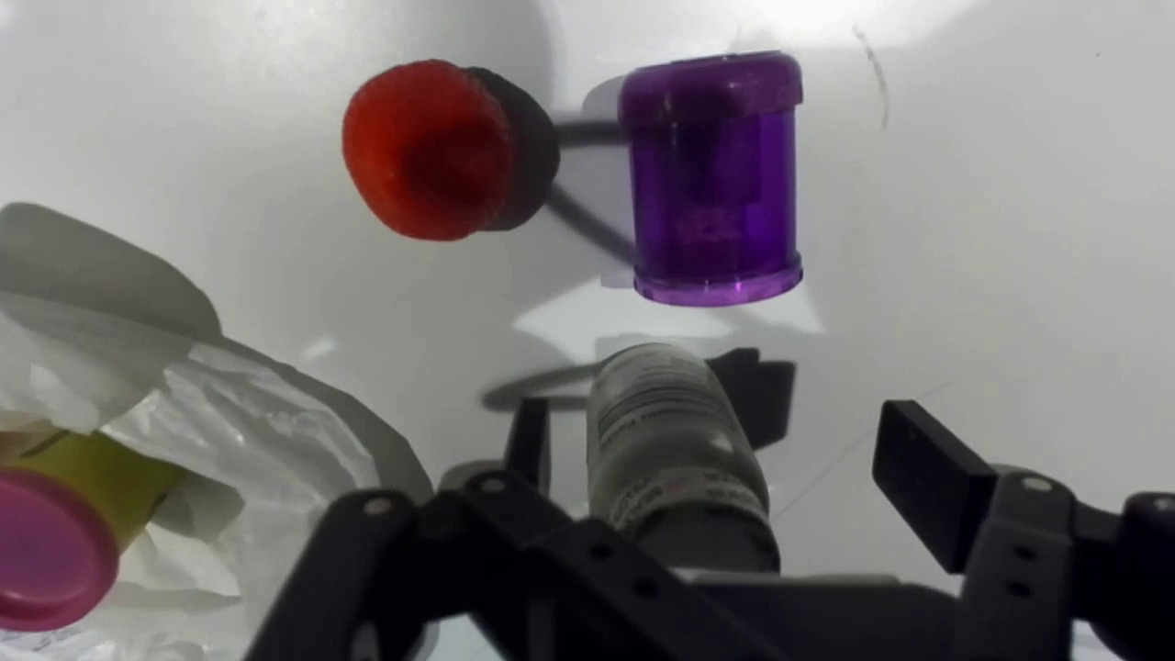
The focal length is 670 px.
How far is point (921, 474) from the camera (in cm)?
14.0
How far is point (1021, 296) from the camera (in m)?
0.217
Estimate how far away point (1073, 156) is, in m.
0.201
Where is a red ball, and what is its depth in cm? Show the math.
Location: (426, 151)
Opposite edges: (390, 70), (471, 232)
Apparent size = √((471 - 390)² + (232 - 70)²) = 181 px
True size ≈ 4.4 cm
Distance from the camera = focal length · true size / apparent size = 670 · 4.4 / 181 = 16.3 cm
